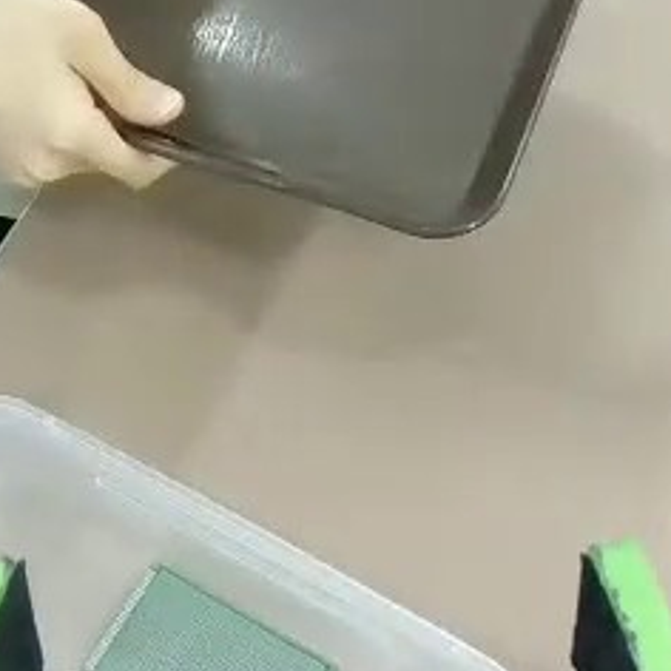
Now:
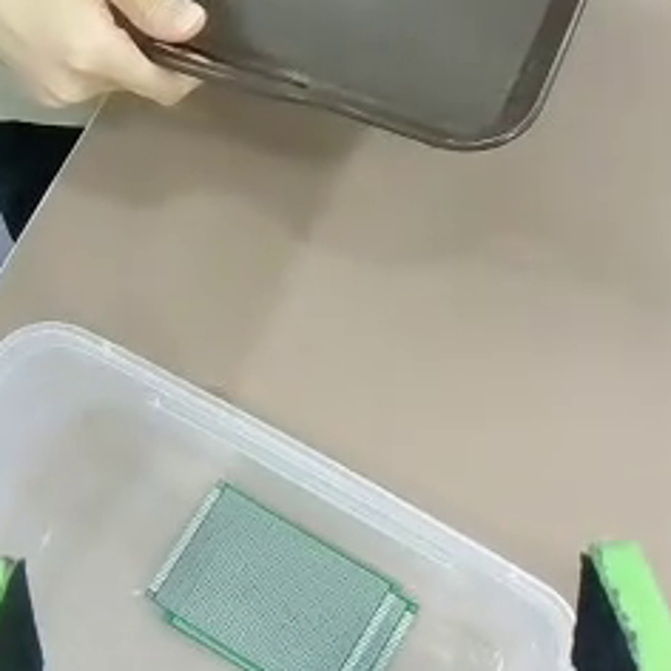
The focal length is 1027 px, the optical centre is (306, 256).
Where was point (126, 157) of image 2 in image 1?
[72, 247]
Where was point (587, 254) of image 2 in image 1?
[515, 346]
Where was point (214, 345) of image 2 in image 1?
[151, 429]
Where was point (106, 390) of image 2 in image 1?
[43, 471]
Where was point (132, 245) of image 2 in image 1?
[70, 329]
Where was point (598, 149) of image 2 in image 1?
[525, 246]
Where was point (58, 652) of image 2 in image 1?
out of view
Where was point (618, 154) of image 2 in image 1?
[544, 252]
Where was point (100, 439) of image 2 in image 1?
[37, 519]
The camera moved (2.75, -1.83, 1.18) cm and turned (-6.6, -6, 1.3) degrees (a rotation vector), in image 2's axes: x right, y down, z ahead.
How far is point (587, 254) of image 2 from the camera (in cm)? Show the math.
Match in image 1: (515, 346)
Lens distortion: too large to triangulate
Depth ~ 60.9 cm
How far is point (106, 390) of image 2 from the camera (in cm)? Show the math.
Match in image 1: (43, 471)
Lens distortion: too large to triangulate
Depth ~ 58.9 cm
